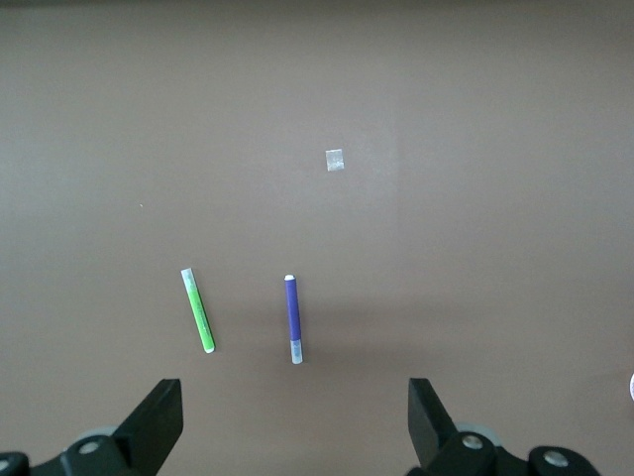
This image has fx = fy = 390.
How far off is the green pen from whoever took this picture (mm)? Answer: 574
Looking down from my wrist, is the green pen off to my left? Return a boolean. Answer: true
